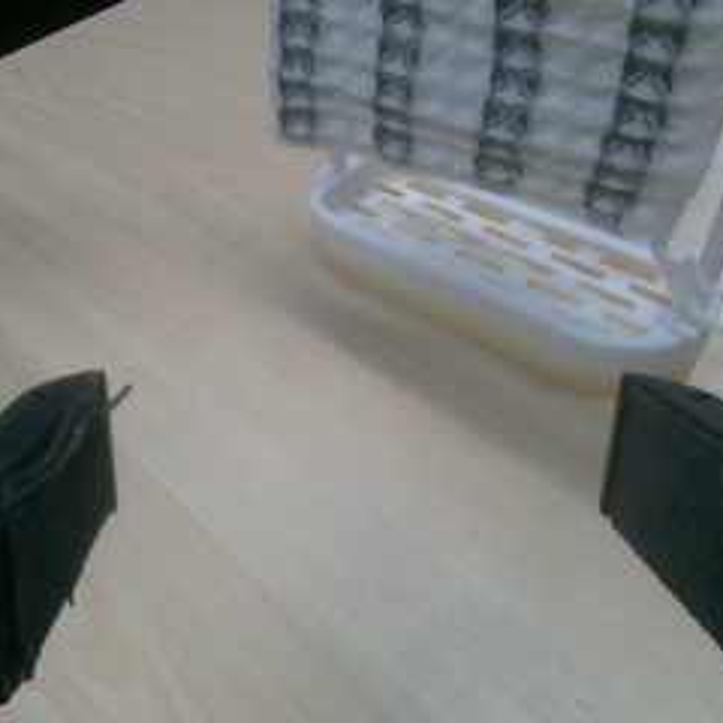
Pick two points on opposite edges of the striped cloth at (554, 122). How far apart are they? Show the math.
True size: about 13.4 cm
Edge pixels: (278, 122), (721, 122)
Size in the image = 721 - 278 = 443 px
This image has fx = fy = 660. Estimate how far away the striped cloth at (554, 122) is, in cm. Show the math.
Depth = focal length * true size / size in the image = 660 * 13.4 / 443 = 20.0 cm
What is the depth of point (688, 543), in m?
0.083
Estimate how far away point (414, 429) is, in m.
0.228
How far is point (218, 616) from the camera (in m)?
0.194
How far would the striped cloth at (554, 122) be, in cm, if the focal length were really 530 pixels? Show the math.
Depth = focal length * true size / size in the image = 530 * 13.4 / 443 = 16.0 cm
